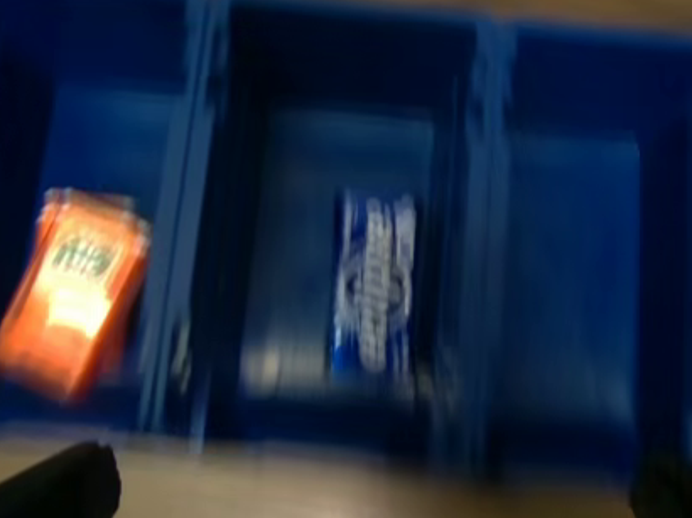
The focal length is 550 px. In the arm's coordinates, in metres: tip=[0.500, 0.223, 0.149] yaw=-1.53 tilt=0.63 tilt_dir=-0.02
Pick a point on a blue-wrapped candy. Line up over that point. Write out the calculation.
Blue-wrapped candy: at (375, 280)
Where the gripper would land: (367, 390)
Gap right in the image: about 0.002 m
Gap up in the image: about 0.046 m
Image right, in the arm's axes = (cos(yaw), sin(yaw)) = (cos(-1.53), sin(-1.53)) = (0.041, -0.999)
Image up, in the arm's axes = (-sin(yaw), cos(yaw)) = (0.999, 0.041)
Move = gap right * image right + gap up * image up = 0.002 * (0.041, -0.999) + 0.046 * (0.999, 0.041) = (0.046, 0.000) m
New position = tip + move = (0.500, 0.223) + (0.046, 0.000) = (0.546, 0.223) m
Distance to move = sqrt(0.046^2 + 0.000^2) = 0.046 m
Lined up to begin with (within 0.02 m)? 0.046 >= 0.02, so no
